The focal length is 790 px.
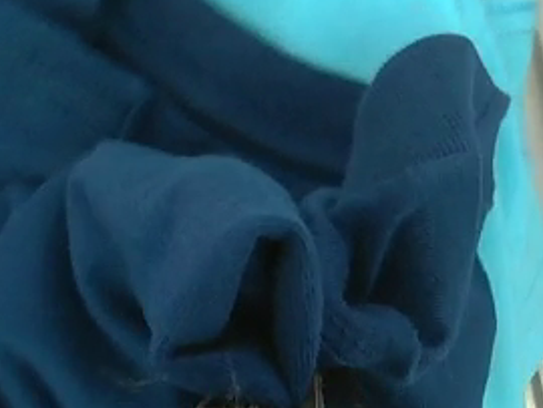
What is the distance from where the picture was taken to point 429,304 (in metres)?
0.132

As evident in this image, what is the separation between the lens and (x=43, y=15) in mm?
205

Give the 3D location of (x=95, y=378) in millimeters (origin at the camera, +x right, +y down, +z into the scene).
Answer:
(-34, 34, 152)

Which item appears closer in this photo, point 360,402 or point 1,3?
point 360,402

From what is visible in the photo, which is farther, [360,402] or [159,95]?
[159,95]

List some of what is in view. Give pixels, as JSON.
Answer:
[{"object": "soft navy t-shirt", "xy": [184, 260]}]

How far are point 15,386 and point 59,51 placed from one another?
86 mm

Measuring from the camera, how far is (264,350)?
114mm

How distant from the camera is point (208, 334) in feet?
0.362

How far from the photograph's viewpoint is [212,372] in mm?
109

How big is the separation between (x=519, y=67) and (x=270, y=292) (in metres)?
0.149

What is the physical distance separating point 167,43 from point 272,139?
3.9 cm

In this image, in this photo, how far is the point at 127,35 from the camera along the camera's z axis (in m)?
0.209

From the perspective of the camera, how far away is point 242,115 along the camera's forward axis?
200mm

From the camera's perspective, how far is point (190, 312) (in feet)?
0.356

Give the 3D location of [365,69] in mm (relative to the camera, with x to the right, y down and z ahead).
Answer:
(26, -37, 219)
